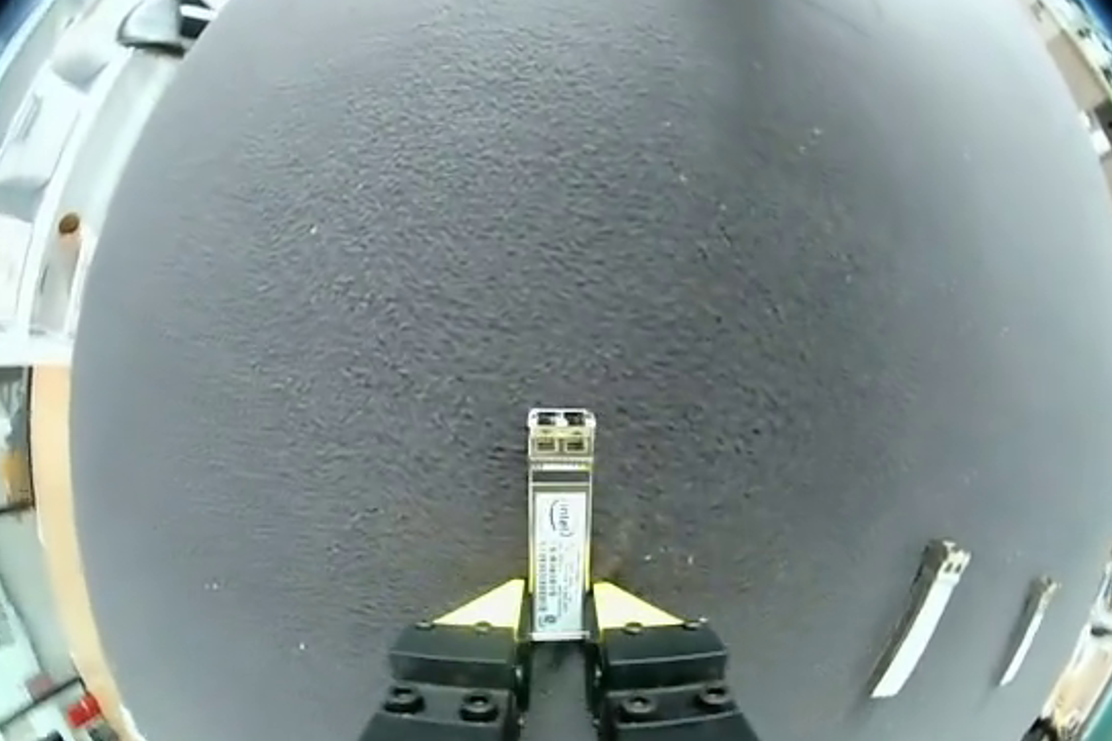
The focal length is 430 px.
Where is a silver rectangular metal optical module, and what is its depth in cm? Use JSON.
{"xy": [562, 435], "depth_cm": 9.5}
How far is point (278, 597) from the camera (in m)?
0.104
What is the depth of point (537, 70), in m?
0.094
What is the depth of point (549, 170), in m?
0.095
